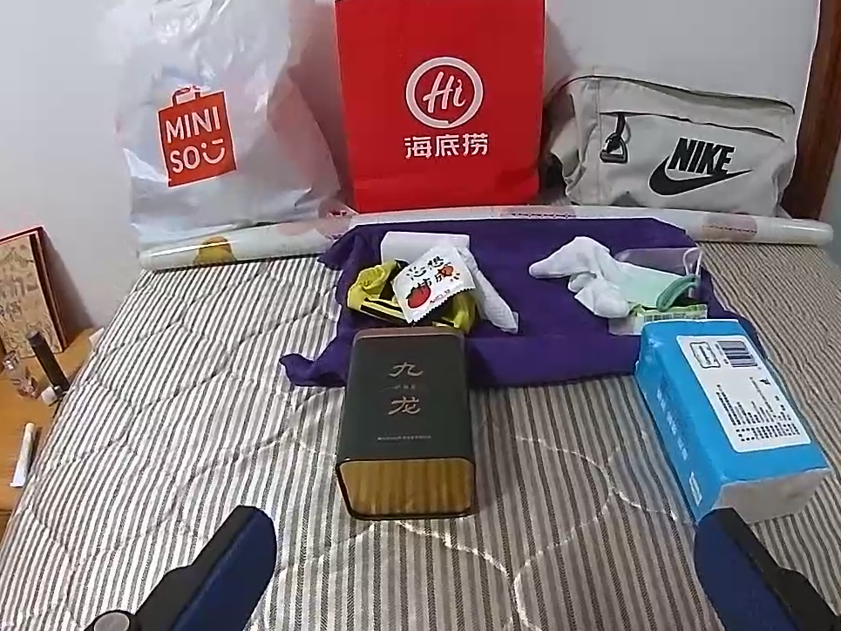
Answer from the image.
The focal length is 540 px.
- In the OpenGL convention, where the camera looks down the negative z axis, which object has a z value nearer to zero, the white sock located at 586,273 or the blue tissue pack?
- The blue tissue pack.
- If a scanner bar swept this photo starting at its right side, which would it pass over later, the blue tissue pack or the white sock located at 586,273?
- The white sock.
- Suppose someone rolled the white sock located at 586,273 directly at the blue tissue pack. Would it head toward the left or right of the photo?
- Right.
- Printing this photo line by line beginning at the top, would the blue tissue pack start printing earlier than the white sock located at 586,273?
- No.
- Should the robot plan a narrower path for the white plastic bag located at 216,107 than for the dark tin located at 408,425?
- No.
